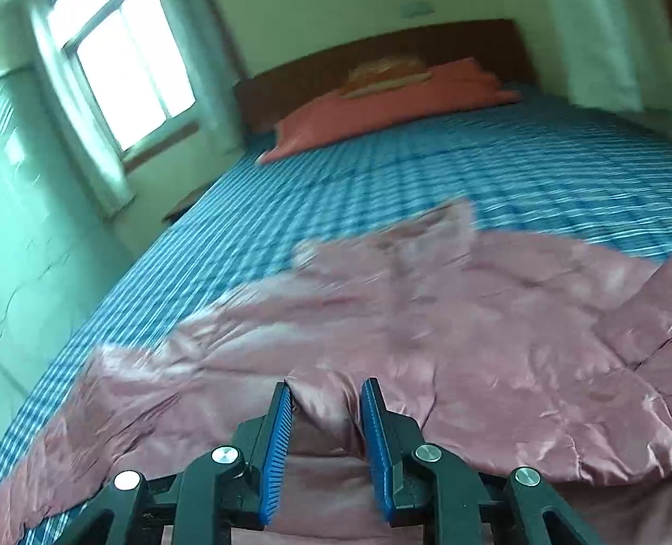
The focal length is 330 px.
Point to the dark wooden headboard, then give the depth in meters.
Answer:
(376, 51), 1.280 meters

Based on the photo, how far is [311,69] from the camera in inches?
54.09

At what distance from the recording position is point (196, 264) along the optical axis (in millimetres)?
559

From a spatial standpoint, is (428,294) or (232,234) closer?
(428,294)

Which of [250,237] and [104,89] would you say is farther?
[104,89]

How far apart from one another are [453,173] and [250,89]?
136.7 centimetres

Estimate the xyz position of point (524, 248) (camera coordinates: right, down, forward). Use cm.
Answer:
(16.4, -2.5, 25.9)

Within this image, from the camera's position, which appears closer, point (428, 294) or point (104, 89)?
point (428, 294)

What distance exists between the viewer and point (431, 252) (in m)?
0.300

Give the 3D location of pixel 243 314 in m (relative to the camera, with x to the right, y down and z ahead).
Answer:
(-0.087, 0.038, 0.305)

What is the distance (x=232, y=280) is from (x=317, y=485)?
13.66 inches

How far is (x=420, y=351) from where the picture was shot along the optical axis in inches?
8.10

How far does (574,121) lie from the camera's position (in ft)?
2.109

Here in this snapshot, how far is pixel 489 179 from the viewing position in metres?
0.470

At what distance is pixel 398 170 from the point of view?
24.40 inches

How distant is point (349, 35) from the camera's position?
51.47 inches

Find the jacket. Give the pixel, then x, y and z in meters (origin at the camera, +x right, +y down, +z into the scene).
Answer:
[483, 325], at (0.101, 0.034, 0.209)

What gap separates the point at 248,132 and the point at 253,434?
1.713 m

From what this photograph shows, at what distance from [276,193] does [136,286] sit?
14.83 inches
